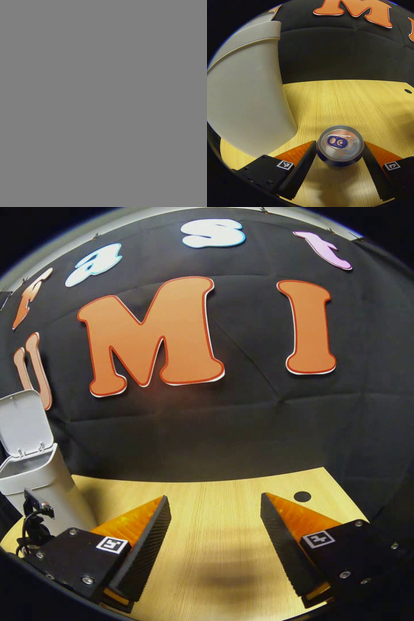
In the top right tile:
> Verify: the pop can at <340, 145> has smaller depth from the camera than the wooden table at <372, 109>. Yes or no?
yes
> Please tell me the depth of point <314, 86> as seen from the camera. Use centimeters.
46.1 centimeters
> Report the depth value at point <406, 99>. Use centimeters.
27.2 centimeters
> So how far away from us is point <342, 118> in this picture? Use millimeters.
278 millimeters
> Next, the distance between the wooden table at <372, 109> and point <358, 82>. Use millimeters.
240 millimeters
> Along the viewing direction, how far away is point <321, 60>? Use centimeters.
39.1 centimeters
